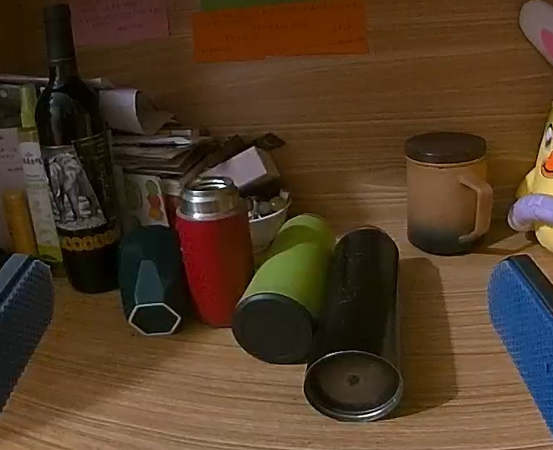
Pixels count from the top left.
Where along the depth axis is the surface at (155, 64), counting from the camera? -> 614 millimetres
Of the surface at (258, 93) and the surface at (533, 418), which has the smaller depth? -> the surface at (533, 418)
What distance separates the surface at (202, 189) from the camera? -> 423 millimetres
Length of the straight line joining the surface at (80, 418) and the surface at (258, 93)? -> 415 millimetres
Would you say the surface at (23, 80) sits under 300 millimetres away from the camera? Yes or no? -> no
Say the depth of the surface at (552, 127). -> 465 millimetres
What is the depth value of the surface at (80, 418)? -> 347 millimetres
